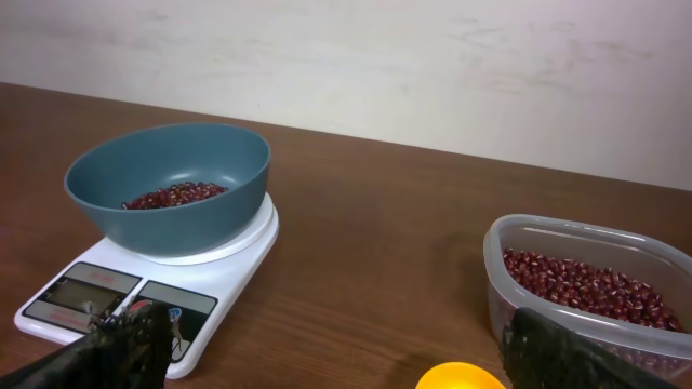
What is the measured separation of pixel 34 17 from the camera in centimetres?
69.9

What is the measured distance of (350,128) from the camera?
0.636m

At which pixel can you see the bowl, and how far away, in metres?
[163,222], 0.257 metres

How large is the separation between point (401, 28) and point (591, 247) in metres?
0.398

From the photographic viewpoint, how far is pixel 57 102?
715 mm

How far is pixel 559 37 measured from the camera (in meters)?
0.486

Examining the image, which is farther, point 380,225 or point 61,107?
point 61,107

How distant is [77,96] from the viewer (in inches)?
29.71

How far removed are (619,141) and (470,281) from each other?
1.264 ft

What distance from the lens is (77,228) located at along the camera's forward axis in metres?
0.384

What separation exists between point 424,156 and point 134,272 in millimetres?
446

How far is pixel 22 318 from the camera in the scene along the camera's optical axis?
26.7 cm

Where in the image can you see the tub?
(509, 292)

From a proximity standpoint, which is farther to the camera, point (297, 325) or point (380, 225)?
point (380, 225)

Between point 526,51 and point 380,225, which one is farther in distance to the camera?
point 526,51

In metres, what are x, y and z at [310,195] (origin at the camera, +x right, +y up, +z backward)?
(-0.042, -0.002, -0.465)

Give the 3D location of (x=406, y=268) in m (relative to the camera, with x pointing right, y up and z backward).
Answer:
(0.064, -0.076, -0.358)

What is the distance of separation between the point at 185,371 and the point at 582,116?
602 mm

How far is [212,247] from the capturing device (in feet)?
0.991
